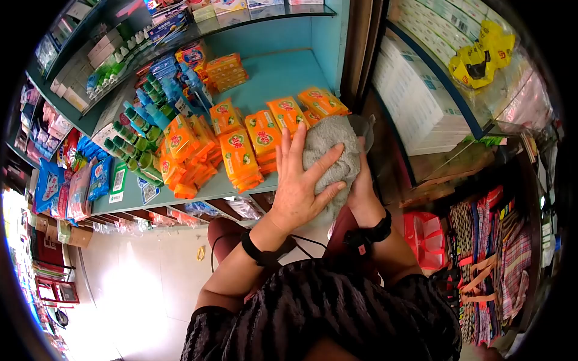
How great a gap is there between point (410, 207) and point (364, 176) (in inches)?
37.90

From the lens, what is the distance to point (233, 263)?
11.44 inches

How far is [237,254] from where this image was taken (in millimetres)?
297

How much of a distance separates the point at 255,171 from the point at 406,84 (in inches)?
17.23

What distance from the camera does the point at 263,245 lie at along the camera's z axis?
0.289 m

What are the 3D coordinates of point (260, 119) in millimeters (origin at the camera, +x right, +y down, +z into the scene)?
(-67, -145, 419)

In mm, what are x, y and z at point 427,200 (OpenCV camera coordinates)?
(771, 107, 822)

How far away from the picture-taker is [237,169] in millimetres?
378

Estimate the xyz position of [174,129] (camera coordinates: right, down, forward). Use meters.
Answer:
(-0.271, -0.123, 0.369)

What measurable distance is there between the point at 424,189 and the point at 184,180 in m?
0.900

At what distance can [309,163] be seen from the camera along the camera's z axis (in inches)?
10.62

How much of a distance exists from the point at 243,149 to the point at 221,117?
131 mm

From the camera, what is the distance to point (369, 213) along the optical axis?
310mm

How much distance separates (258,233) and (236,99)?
497mm

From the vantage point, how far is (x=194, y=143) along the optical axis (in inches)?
13.99

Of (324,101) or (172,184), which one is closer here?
(172,184)

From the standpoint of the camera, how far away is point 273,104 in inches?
17.27

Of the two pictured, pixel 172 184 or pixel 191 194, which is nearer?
pixel 172 184

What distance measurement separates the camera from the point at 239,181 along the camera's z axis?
40.7cm

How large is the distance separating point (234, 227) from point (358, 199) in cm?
46.4
